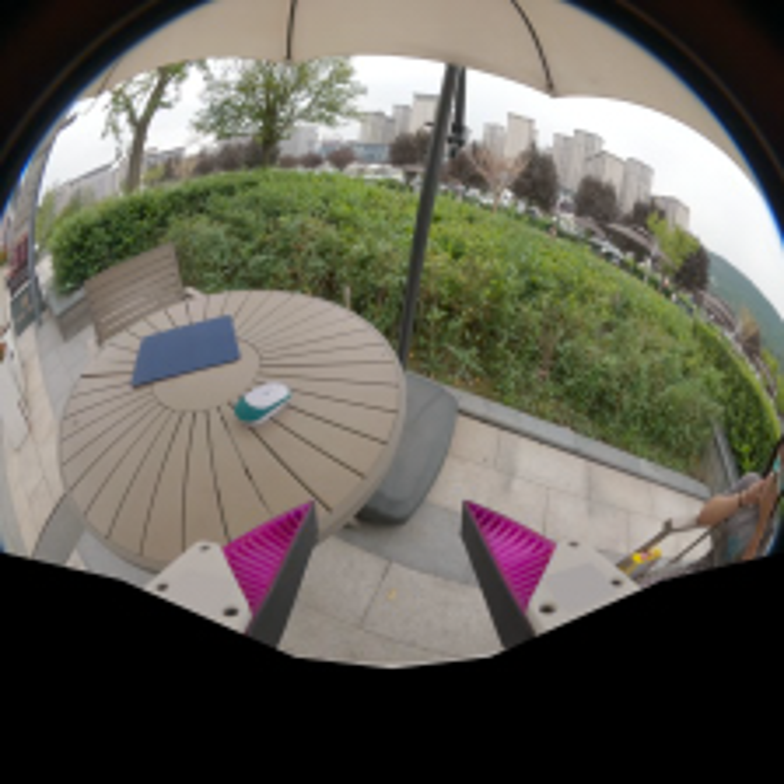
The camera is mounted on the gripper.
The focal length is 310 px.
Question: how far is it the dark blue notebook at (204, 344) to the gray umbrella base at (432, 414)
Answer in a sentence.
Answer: The estimated distance from the gray umbrella base at (432, 414) to the dark blue notebook at (204, 344) is 1.083 metres.

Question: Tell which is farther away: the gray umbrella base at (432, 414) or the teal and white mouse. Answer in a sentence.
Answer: Seen from the camera, of the gray umbrella base at (432, 414) and the teal and white mouse the further one is the gray umbrella base.

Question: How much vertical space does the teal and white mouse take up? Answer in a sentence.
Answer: The teal and white mouse stands 0.032 metres high.

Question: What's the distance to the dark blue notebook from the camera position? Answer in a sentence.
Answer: From the viewpoint of this photo, the dark blue notebook is 0.562 metres away.

